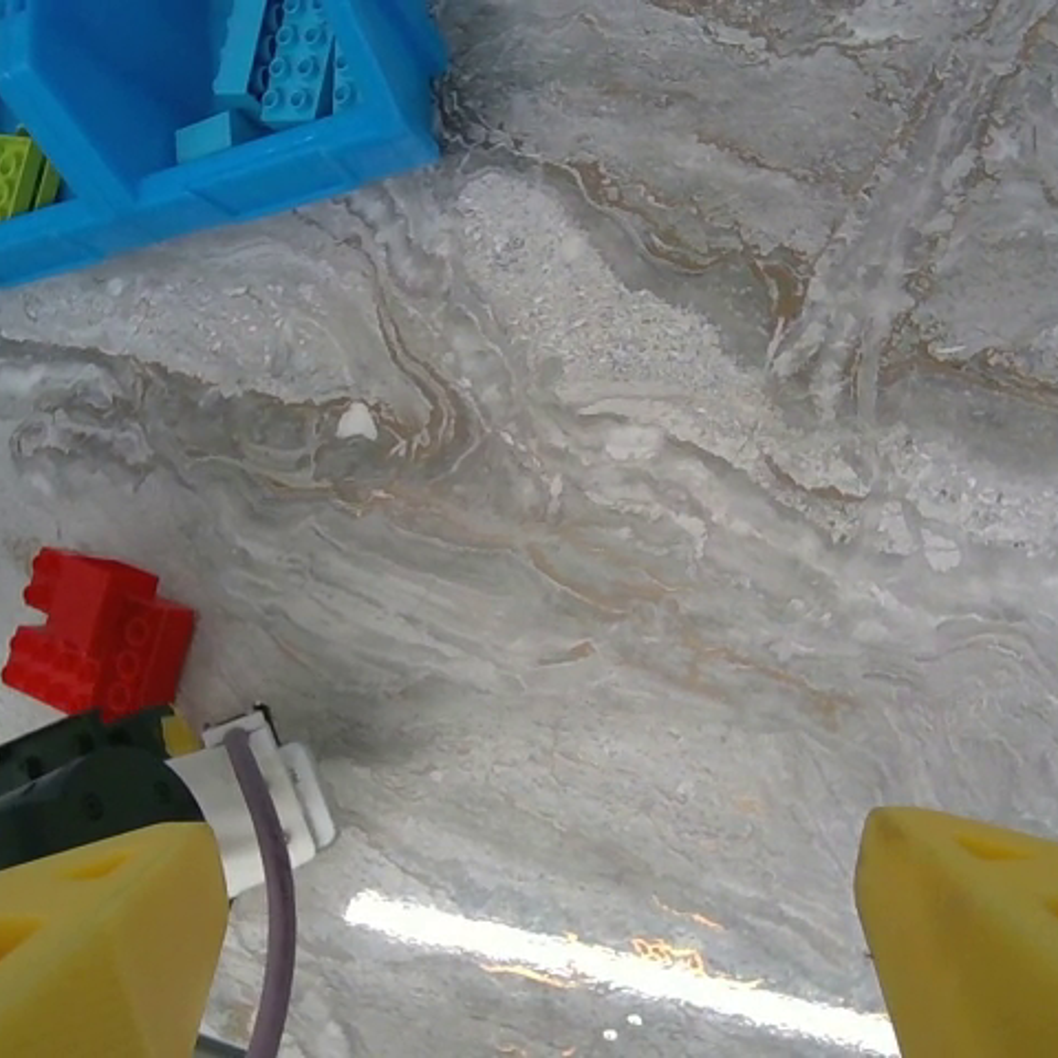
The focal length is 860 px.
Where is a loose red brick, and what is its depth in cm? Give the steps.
Pixel: (100, 629)
Edge pixels: (45, 623), (183, 662)
Size in the image = √((183 - 45)² + (662 - 623)²) = 143 px
Real size ≈ 7.1 cm
Distance from the camera = focal length · real size / size in the image = 860 · 7.1 / 143 = 42.7 cm
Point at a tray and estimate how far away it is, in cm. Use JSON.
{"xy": [150, 199], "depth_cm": 39.3}
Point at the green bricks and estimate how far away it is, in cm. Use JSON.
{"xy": [5, 175], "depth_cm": 46.8}
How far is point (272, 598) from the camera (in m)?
0.411
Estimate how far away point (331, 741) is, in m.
0.392
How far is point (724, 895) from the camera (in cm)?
32.7
